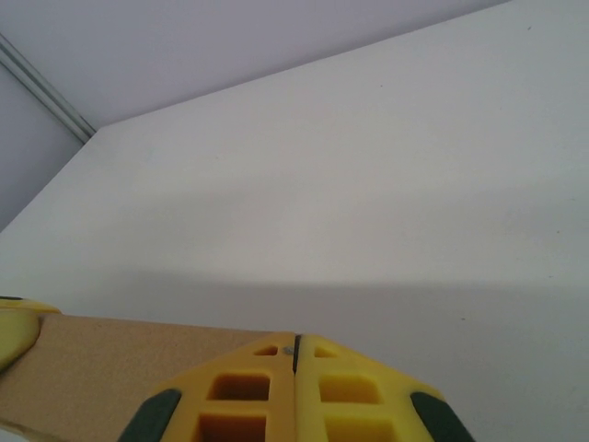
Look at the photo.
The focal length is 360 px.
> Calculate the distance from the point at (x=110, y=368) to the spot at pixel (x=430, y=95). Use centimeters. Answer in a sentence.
A string stretched from the point at (x=110, y=368) to the spot at pixel (x=430, y=95) would measure 30.2 cm.
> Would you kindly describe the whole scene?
A mostly bare white surface fills much of the view, with pale greyish-lilac walls or panels behind it and a soft shadow across it. At the bottom, a pair of yellow gripper fingers with cut-out openings meet in the middle. To their left there is a brown, cardboard-like object, with part of a yellow item at the edge of the photo.
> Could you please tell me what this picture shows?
The picture shows yellow gripper fingers in front of a plain white surface, with a flat-looking brown cardboard-like object and part of a yellow item at the lower left.
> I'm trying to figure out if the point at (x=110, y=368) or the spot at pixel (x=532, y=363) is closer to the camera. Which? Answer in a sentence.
From the camera's viewpoint, the closer of the point at (x=110, y=368) and the spot at pixel (x=532, y=363) is the point at (x=110, y=368).
